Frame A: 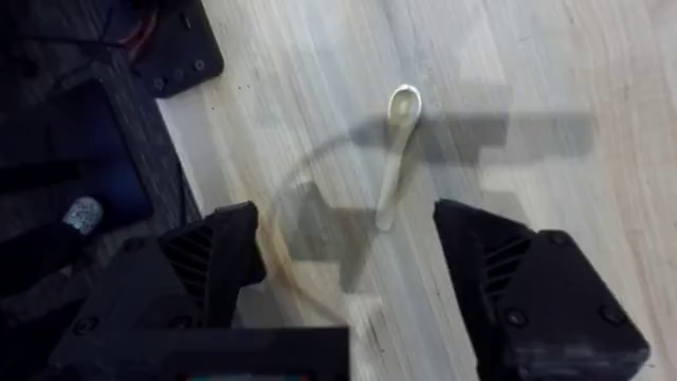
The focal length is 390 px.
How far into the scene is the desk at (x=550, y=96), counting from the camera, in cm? 26.3 centimeters
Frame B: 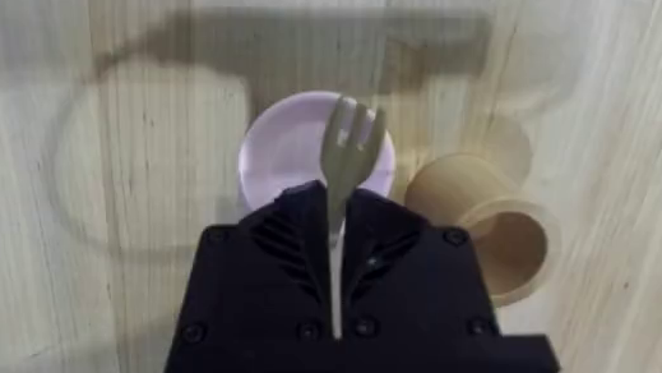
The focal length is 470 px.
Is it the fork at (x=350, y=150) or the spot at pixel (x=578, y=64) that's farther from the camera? the spot at pixel (x=578, y=64)
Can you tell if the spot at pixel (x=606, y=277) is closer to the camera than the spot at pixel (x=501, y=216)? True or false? false
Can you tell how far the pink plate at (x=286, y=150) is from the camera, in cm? 23.8 centimeters
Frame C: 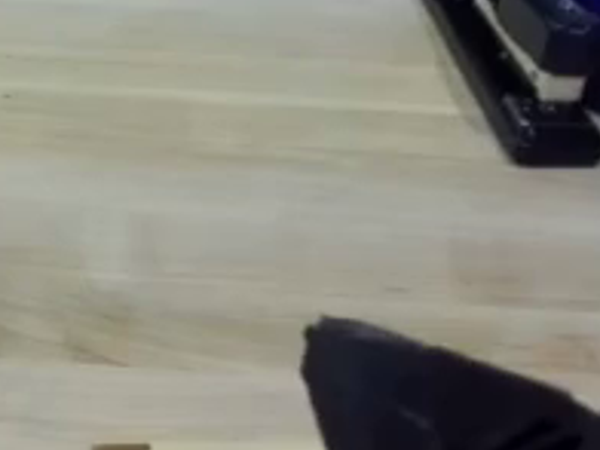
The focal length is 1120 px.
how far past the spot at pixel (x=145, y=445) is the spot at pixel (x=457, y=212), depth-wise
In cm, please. 13.3 centimeters
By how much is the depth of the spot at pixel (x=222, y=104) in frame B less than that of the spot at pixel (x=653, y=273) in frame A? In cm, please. 3.9 centimeters
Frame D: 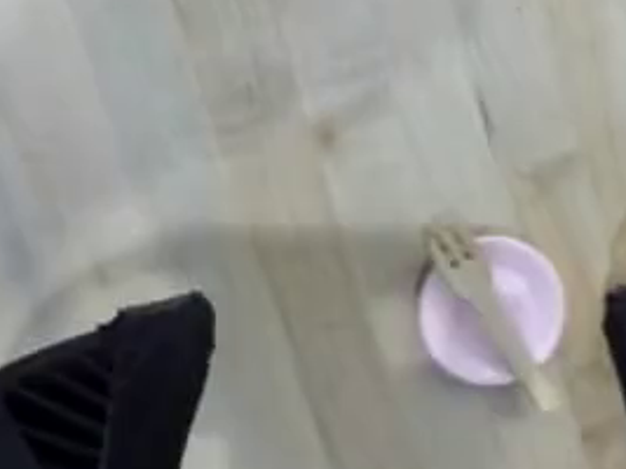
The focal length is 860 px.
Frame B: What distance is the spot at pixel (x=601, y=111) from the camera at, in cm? 25.6 centimeters
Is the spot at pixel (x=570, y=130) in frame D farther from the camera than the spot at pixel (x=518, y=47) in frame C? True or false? false
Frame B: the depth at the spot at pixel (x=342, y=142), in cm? 20.3 centimeters
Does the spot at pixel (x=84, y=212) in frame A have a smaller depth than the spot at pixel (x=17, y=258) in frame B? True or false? false
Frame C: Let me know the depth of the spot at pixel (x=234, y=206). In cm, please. 48.0 centimeters
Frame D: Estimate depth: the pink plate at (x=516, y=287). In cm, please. 45.1 centimeters
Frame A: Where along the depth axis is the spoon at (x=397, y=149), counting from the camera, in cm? 28.7 centimeters
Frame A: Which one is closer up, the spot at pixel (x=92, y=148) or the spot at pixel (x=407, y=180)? the spot at pixel (x=407, y=180)
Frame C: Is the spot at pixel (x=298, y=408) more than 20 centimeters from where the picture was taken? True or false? true
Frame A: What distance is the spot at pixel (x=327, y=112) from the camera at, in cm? 29.7 centimeters
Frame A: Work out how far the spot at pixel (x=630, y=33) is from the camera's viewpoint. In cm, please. 24.8 centimeters
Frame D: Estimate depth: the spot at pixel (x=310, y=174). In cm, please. 44.2 centimeters
